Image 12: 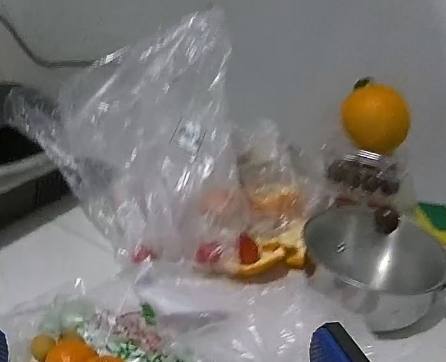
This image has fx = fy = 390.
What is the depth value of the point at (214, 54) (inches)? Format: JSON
{"estimate_in": 16.1}

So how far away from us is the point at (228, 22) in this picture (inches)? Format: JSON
{"estimate_in": 24.6}

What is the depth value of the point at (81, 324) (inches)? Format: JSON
{"estimate_in": 12.6}

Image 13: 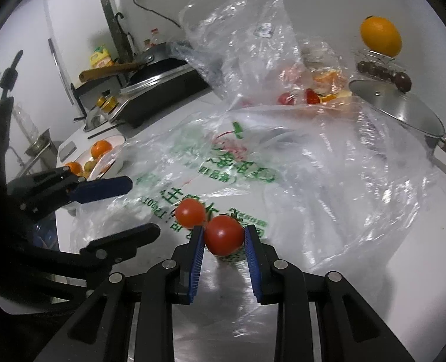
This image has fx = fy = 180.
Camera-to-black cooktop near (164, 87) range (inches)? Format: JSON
{"estimate_in": 14.2}

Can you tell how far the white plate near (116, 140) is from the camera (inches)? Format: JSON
{"estimate_in": 11.8}

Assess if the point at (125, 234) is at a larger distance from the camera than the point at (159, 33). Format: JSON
{"estimate": false}

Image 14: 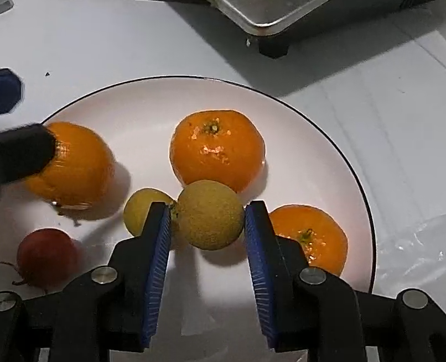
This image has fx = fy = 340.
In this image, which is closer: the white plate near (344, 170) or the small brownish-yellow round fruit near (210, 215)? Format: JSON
{"estimate": "small brownish-yellow round fruit"}

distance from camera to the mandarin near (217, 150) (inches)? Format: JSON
{"estimate_in": 5.6}

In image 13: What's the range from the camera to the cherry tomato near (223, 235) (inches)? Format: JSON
{"estimate_in": 4.4}

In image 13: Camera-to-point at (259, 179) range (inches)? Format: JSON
{"estimate_in": 7.4}

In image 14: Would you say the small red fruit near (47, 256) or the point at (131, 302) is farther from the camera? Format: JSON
{"estimate": "small red fruit near (47, 256)"}

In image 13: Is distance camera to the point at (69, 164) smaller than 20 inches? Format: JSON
{"estimate": true}

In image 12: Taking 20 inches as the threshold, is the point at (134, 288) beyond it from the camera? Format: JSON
{"estimate": false}

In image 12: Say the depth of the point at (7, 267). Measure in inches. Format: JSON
{"estimate_in": 16.2}

